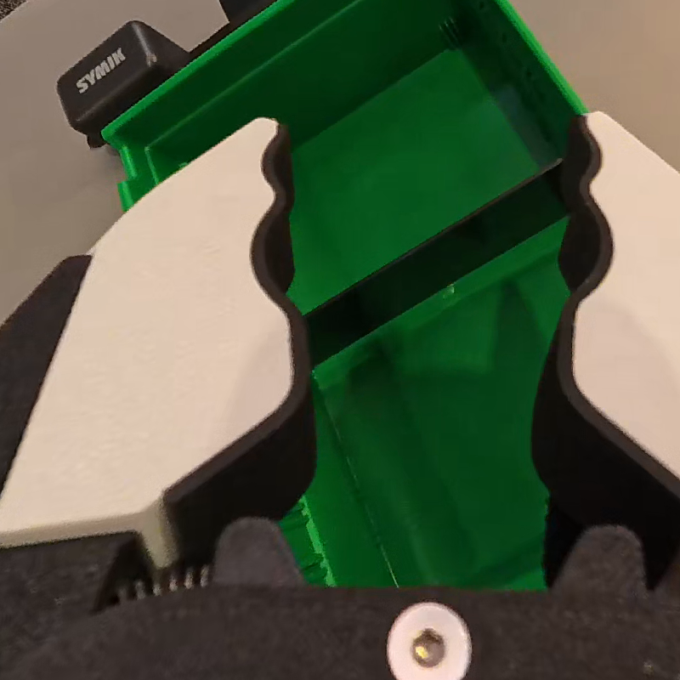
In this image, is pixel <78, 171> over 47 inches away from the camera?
no
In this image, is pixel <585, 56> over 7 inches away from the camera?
yes
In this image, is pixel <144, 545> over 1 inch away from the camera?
yes
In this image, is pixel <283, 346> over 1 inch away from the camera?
yes
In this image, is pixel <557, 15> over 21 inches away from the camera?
no
